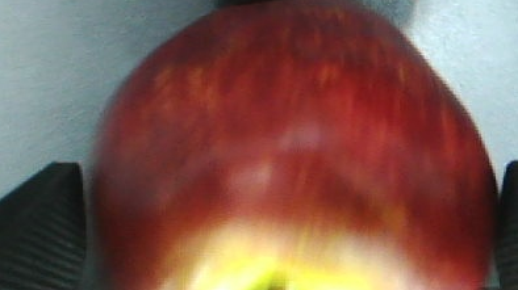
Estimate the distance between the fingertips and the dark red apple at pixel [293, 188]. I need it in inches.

~1.0 in

